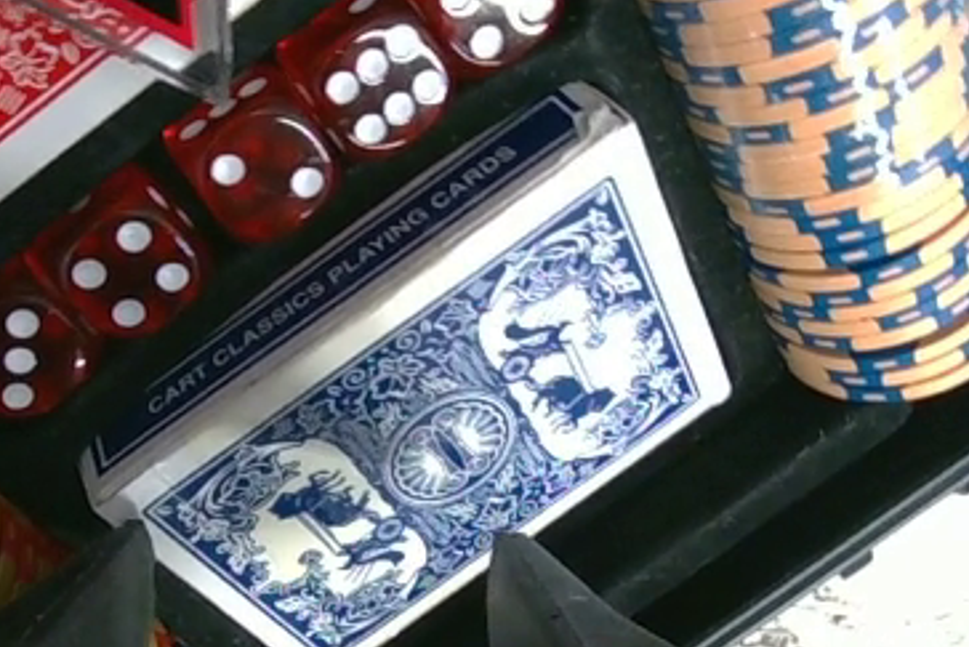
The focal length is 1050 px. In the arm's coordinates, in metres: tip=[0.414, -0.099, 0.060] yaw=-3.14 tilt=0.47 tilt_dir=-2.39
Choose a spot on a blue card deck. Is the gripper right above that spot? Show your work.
Blue card deck: at (424, 427)
Spot straight below the gripper: (298, 517)
Offset right in the picture ≈ 0.020 m
Offset up in the picture ≈ 0.013 m
Picture right, in the arm's axes = (cos(yaw), sin(yaw)) = (cos(-3.14), sin(-3.14)) = (-1.000, -0.002)
Picture up, in the arm's axes = (-sin(yaw), cos(yaw)) = (0.002, -1.000)
Move = offset right × picture right + offset up × picture up = 0.020 × (-1.000, -0.002) + 0.013 × (0.002, -1.000) = (-0.020, -0.013) m
Goal = tip + move = (0.414, -0.099) + (-0.020, -0.013) = (0.394, -0.112) m
Distance to move = √((-0.020)² + (-0.013)²) = 0.024 m
Lined up (within 0.02 m)? 0.024 ≥ 0.02, so no
